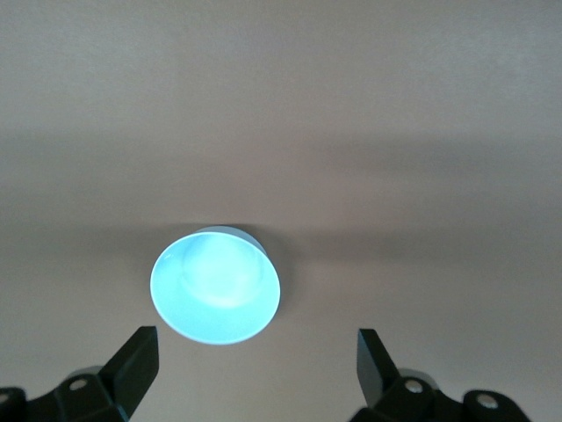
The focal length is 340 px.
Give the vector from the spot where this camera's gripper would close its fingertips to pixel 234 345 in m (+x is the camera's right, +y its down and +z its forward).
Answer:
(-0.045, 0.091, 0.222)

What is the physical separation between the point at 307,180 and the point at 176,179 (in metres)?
0.125

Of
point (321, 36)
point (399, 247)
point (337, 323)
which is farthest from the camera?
point (337, 323)

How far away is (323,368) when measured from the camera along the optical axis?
396 millimetres

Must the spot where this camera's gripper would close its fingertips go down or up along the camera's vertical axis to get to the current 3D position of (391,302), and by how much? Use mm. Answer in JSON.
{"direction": "down", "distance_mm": 38}

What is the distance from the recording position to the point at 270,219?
0.334 m

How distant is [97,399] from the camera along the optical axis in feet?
0.326

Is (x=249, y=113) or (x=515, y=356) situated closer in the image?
(x=249, y=113)

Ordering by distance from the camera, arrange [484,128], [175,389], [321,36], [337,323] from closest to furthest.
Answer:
[321,36] → [484,128] → [337,323] → [175,389]

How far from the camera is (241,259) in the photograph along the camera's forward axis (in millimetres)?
346

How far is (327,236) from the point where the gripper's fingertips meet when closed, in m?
0.188

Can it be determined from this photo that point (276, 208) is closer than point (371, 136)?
No

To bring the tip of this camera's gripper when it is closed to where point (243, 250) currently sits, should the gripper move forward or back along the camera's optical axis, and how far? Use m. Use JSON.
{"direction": "forward", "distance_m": 0.178}

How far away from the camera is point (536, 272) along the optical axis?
0.352 metres

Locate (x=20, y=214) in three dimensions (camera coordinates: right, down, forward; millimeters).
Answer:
(-260, 2, 333)

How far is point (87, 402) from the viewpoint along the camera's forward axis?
98 millimetres

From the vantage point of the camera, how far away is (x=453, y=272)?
0.352 metres

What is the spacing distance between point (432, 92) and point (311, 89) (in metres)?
0.106

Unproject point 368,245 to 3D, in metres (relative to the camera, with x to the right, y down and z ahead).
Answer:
(0.086, 0.034, 0.343)

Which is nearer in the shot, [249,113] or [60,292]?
[249,113]

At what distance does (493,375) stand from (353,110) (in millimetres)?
353

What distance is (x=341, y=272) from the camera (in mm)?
353

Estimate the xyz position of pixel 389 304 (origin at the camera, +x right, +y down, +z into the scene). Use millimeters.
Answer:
(115, 100, 366)

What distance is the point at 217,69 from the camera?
0.289 meters

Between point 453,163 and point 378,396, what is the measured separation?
25.9 cm

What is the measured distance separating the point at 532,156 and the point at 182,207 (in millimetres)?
334

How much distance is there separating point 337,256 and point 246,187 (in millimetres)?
116
